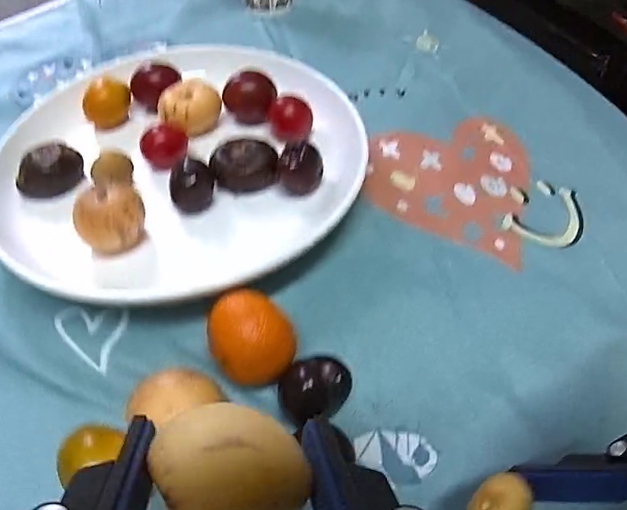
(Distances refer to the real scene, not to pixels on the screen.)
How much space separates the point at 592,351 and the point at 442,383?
10.6cm

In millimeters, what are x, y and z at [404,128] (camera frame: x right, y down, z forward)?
(72, -97, 357)

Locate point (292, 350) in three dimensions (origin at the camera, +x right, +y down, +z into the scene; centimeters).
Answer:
(-0.9, 4.3, 21.6)

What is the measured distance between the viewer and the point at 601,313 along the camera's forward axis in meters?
0.27

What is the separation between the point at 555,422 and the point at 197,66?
0.36 metres

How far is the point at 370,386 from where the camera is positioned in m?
0.23

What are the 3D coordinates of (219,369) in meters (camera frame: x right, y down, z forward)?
(-0.046, 0.056, 0.228)

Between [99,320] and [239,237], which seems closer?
[99,320]

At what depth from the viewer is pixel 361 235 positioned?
289 millimetres

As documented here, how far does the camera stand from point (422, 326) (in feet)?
0.84

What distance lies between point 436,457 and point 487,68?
1.181 ft

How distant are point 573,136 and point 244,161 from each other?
29.2 cm

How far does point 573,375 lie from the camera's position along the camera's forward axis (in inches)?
9.55

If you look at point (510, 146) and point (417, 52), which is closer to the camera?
point (510, 146)

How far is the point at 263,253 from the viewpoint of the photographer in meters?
0.27

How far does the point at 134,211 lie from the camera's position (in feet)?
0.82

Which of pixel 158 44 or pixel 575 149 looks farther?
pixel 158 44

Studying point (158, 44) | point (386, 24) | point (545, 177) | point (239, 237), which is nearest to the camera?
point (239, 237)

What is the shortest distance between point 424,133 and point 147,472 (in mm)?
321

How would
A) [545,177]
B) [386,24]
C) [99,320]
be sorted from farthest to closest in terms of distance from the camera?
[386,24]
[545,177]
[99,320]

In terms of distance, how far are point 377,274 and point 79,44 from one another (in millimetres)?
398

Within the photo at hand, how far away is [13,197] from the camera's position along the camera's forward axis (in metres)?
0.27

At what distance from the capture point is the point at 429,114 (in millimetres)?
370
